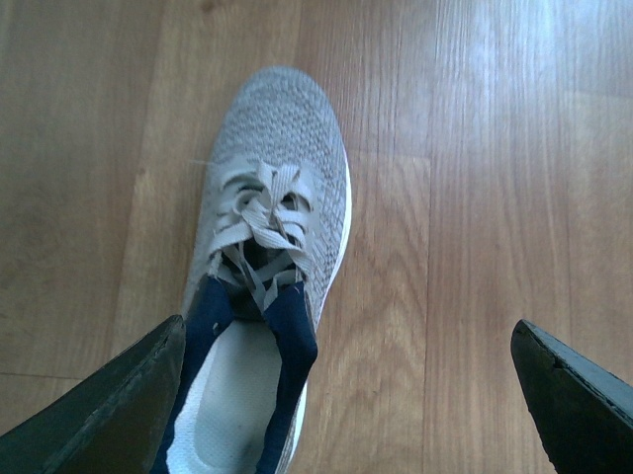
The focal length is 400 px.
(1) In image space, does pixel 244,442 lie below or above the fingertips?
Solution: below
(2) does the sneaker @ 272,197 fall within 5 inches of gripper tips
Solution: yep
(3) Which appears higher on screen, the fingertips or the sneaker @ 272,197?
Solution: the sneaker @ 272,197
